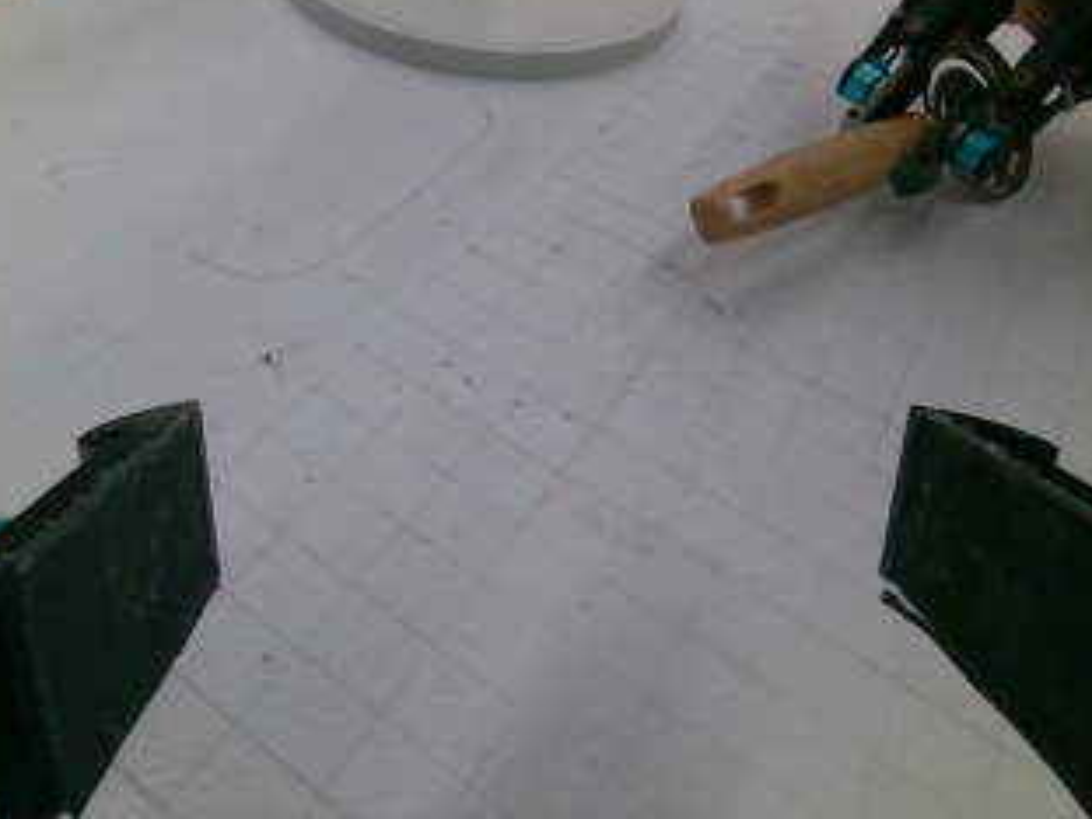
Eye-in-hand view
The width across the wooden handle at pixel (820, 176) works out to 0.9 inches.
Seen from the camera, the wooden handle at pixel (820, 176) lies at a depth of 10.2 inches.
